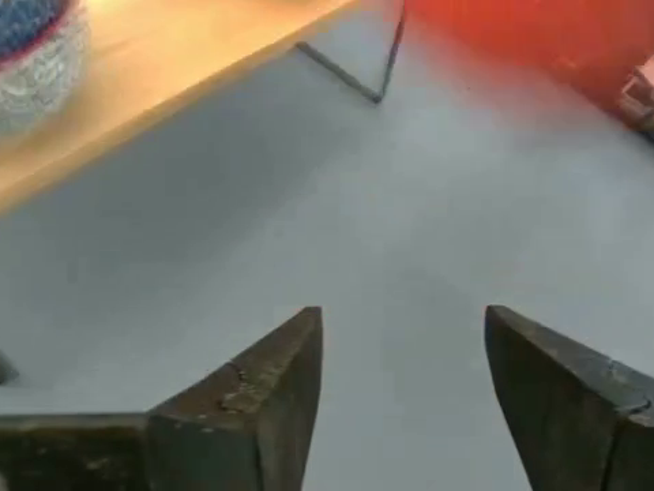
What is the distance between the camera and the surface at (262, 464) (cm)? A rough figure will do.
6 cm
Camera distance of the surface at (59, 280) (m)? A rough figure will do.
0.36 m
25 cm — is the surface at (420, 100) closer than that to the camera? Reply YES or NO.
NO
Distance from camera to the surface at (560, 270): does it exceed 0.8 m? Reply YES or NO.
NO
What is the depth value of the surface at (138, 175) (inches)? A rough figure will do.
16 in
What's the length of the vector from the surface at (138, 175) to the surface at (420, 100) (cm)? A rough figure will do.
32 cm
